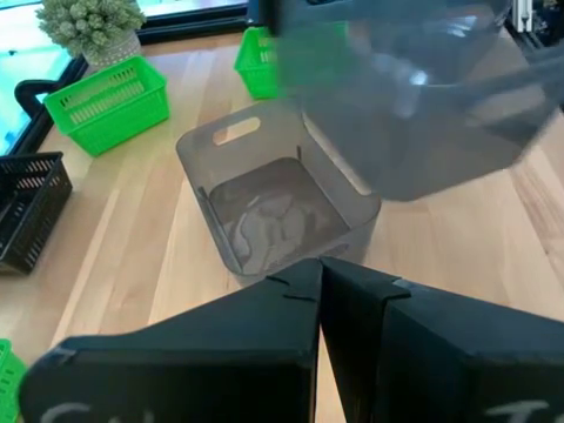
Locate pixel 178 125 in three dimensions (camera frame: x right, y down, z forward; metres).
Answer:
(-0.154, -0.127, 0.560)

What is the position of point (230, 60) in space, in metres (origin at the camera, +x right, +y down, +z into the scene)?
(-0.090, -0.265, 0.668)

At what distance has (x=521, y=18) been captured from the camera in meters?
0.605

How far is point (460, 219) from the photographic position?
0.382 meters

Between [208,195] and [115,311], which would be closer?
[115,311]

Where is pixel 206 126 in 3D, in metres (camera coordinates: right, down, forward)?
(-0.082, -0.092, 0.410)

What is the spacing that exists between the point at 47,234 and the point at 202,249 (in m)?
0.195

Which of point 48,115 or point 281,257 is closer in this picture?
point 281,257

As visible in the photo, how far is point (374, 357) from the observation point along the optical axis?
0.217ft

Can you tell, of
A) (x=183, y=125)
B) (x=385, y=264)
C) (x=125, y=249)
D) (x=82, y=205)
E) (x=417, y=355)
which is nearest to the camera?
(x=417, y=355)

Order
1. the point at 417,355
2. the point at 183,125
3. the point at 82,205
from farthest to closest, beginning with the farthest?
the point at 183,125 → the point at 82,205 → the point at 417,355

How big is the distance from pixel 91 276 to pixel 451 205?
1.257 ft

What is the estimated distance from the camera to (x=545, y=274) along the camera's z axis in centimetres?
33.1

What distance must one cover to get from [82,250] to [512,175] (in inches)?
18.84

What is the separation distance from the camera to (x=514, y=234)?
0.361 m

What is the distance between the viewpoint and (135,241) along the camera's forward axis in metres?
0.418

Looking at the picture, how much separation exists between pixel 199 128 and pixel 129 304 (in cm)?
19.3

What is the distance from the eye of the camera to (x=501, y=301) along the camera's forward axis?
32.0 cm

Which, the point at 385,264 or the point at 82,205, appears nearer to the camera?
the point at 385,264

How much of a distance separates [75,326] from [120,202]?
0.533ft

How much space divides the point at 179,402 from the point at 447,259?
0.355 meters

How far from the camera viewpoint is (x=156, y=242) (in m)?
0.413

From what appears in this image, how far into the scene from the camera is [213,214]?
1.387 ft
